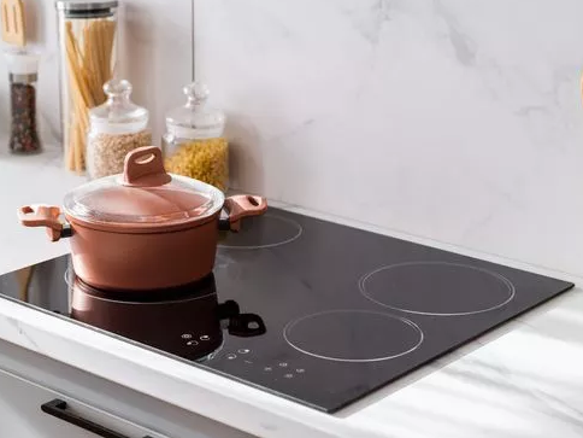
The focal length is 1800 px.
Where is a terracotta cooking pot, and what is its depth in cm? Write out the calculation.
Position in the image: (143, 225)
Edges: (23, 225), (264, 210)
Size in the image = √((264 - 23)² + (225 - 210)²) = 241 px
True size ≈ 30.7 cm
Depth = focal length × true size / size in the image = 1800 × 30.7 / 241 = 229.3 cm
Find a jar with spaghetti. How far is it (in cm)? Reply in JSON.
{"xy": [83, 66], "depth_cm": 280.9}
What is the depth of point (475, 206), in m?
2.460
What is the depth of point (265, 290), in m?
2.326
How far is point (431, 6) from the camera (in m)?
2.430
